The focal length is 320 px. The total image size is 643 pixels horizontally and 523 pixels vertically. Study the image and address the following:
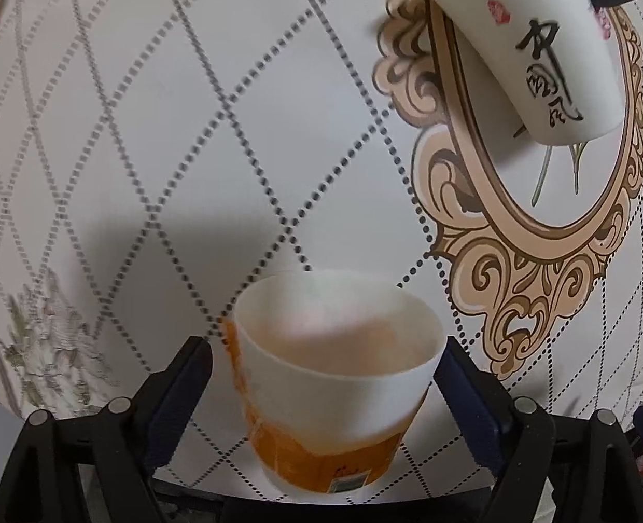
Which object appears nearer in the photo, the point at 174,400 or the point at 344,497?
the point at 174,400

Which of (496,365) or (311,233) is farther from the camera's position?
(496,365)

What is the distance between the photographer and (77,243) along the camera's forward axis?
143 mm

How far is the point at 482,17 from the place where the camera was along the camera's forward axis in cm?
8.1

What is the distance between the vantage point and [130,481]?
0.04 metres

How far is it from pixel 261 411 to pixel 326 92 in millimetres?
129

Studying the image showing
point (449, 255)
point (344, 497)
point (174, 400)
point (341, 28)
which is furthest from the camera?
point (344, 497)

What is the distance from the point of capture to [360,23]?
0.12m

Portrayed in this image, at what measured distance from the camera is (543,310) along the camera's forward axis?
0.16 m

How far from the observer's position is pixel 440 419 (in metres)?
0.18

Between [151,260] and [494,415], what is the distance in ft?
0.52

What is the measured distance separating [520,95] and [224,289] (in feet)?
0.53

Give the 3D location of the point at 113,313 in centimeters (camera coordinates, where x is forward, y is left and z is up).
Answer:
(15.5, 12.0, -3.1)

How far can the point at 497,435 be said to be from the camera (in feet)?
0.21

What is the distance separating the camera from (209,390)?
16.8 centimetres

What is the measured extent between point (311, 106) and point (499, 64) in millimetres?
84

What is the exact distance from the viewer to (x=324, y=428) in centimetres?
8.5

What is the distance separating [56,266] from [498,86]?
0.887ft

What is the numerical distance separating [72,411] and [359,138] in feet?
0.95

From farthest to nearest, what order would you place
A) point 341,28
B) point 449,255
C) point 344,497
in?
point 344,497
point 449,255
point 341,28

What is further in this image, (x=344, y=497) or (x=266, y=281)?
(x=344, y=497)

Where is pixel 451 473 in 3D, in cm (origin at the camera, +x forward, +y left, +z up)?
(19.7, -10.3, -16.9)

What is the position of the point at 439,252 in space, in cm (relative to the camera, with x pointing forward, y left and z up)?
(14.7, -5.7, 0.4)
